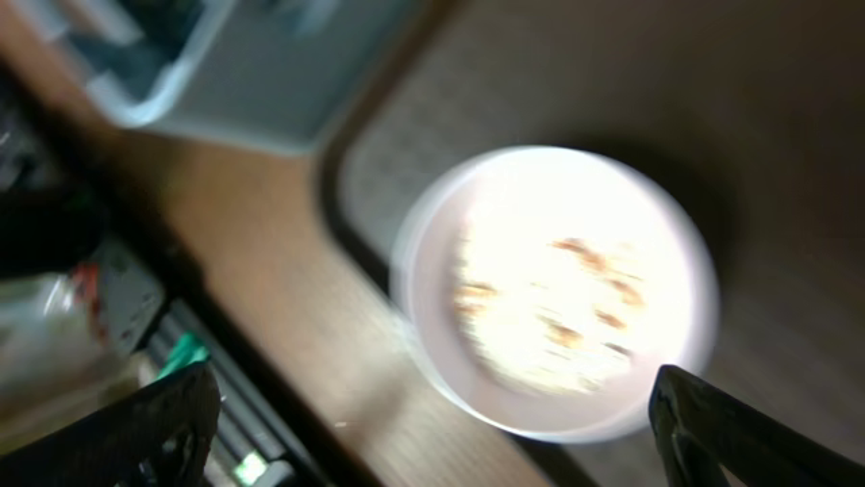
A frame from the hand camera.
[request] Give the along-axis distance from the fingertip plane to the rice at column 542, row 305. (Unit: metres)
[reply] 0.104 m
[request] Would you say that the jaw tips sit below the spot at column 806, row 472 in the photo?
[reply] no
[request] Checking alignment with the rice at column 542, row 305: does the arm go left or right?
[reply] right
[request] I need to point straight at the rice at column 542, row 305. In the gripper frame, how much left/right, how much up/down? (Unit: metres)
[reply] 0.053 m to the right; 0.042 m down
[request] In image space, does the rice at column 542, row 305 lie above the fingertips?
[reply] yes
